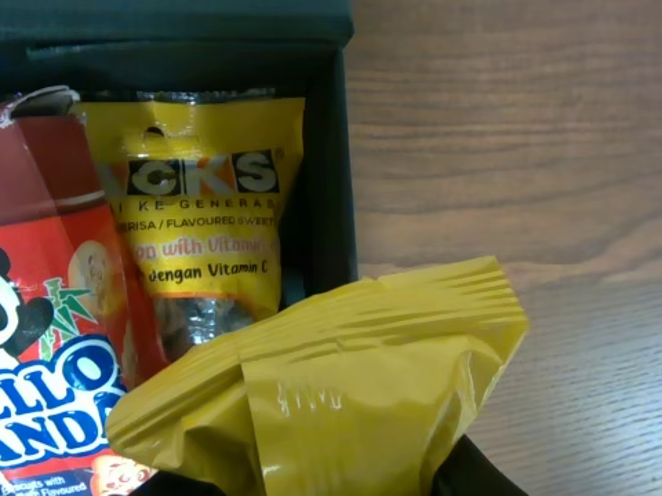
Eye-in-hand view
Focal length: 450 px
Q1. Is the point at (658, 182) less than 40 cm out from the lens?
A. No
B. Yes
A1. B

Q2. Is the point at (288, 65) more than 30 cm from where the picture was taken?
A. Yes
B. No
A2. B

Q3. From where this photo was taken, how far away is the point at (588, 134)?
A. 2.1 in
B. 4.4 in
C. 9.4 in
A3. C

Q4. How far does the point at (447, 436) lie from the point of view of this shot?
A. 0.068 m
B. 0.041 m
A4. A

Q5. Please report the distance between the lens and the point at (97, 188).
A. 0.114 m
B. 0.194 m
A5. A

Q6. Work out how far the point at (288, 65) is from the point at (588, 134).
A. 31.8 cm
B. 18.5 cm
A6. B

